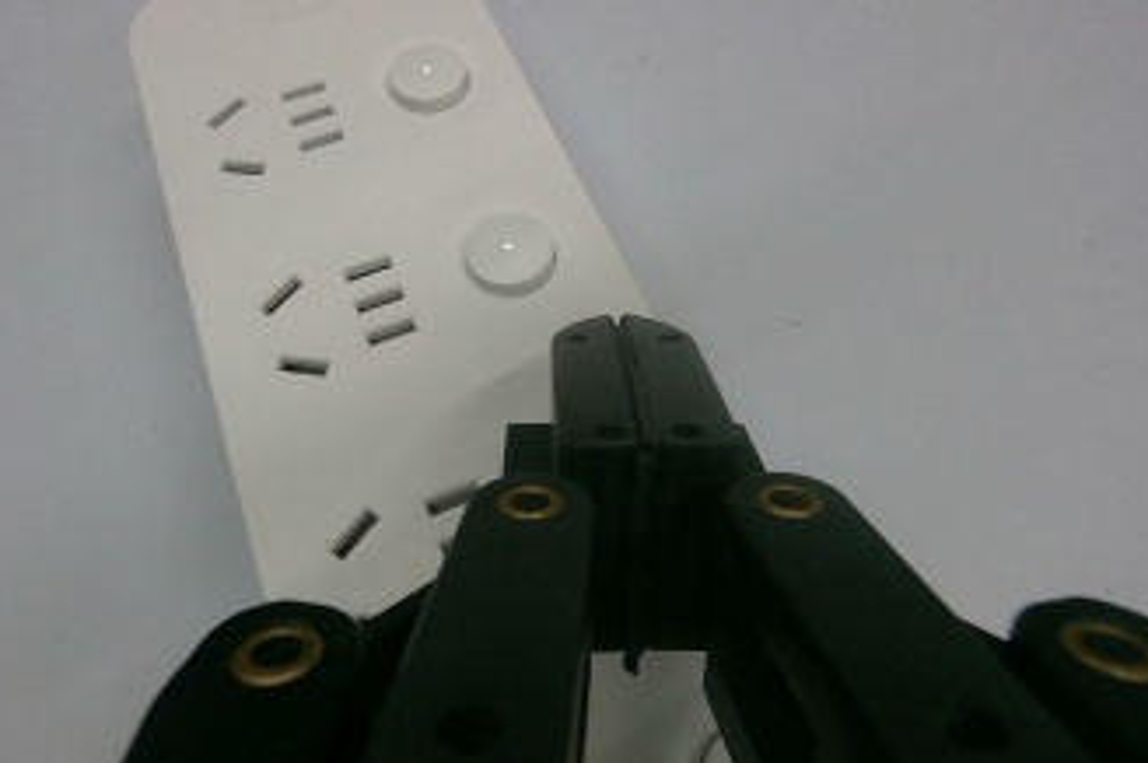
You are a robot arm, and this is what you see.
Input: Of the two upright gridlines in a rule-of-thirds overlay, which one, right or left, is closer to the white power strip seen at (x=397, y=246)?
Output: left
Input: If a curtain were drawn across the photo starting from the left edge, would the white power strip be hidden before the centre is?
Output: yes
